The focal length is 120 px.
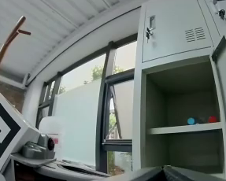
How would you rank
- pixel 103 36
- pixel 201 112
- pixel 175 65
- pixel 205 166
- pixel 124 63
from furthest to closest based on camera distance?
pixel 103 36 → pixel 124 63 → pixel 201 112 → pixel 205 166 → pixel 175 65

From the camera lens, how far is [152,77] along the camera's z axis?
52.3cm

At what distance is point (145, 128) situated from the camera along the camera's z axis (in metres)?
0.366

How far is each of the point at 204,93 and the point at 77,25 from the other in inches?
89.52

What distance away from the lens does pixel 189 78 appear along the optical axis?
46.1 centimetres

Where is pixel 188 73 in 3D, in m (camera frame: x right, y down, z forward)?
(0.303, -0.081, 0.425)

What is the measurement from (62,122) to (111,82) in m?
0.754

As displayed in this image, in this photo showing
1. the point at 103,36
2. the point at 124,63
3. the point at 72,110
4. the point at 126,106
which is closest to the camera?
the point at 126,106

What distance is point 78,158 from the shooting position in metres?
1.704

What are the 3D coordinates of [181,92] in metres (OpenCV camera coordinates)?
(0.404, 0.003, 0.635)

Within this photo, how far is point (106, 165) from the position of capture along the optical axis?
52.37 inches

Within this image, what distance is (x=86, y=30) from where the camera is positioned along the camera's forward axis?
1939 mm

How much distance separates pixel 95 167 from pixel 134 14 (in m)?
1.975

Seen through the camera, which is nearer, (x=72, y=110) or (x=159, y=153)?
(x=159, y=153)

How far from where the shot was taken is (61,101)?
2.537 meters

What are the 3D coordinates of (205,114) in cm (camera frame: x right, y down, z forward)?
(51.9, 13.1, 52.6)

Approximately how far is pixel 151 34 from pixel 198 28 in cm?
19.2

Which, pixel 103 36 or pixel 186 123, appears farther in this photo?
pixel 103 36

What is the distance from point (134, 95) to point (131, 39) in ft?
5.209

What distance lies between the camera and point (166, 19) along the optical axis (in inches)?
17.83

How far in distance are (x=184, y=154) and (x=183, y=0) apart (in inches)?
32.80

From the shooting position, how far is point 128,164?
121.1cm
